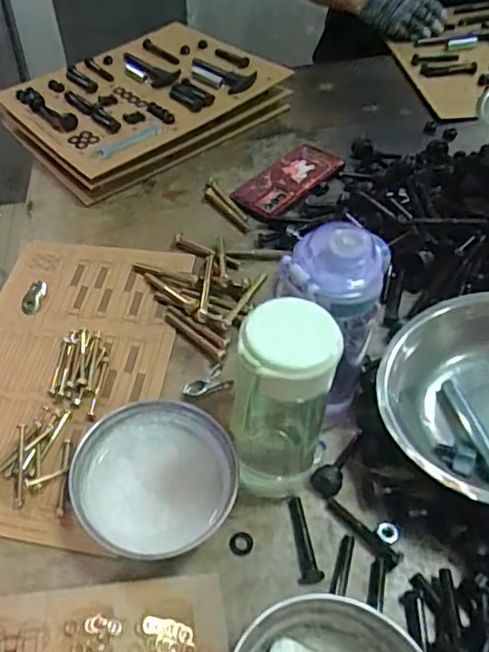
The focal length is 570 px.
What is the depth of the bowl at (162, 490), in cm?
51.0
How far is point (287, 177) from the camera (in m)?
0.790
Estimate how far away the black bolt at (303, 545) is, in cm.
48.8
